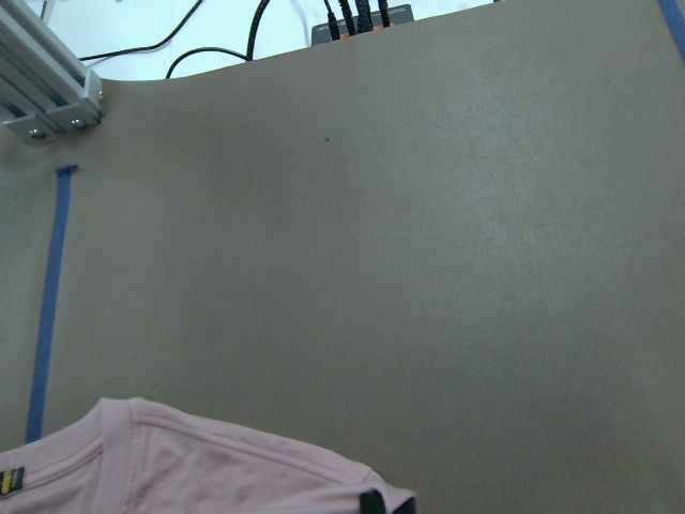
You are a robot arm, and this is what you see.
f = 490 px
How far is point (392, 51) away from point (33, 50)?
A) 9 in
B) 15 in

A

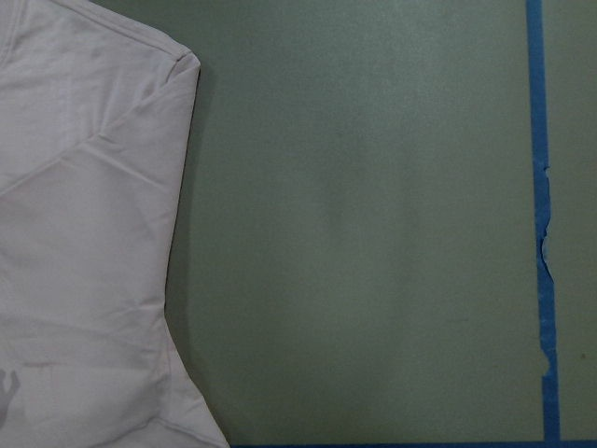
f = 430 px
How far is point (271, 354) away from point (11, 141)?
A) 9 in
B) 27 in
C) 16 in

A

